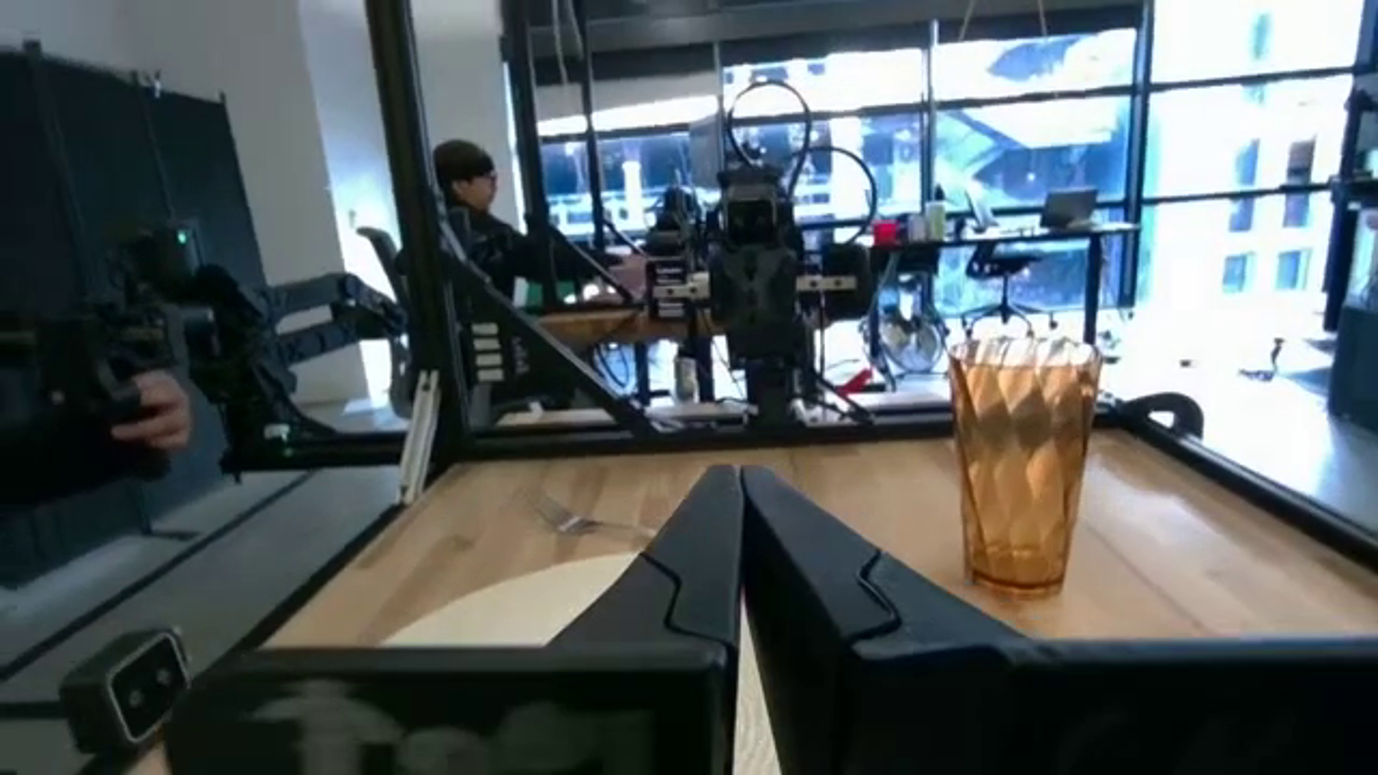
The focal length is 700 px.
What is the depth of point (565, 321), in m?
1.787
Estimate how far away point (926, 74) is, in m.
3.955
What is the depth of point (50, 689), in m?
1.762
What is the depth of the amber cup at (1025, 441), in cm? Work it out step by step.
Physical size ≈ 16.7 cm
Edges: (1025, 339), (1025, 597)
Size in the image = 597 - 339 = 258 px
Depth = focal length · physical size / size in the image = 700 · 16.7 / 258 = 45.3 cm
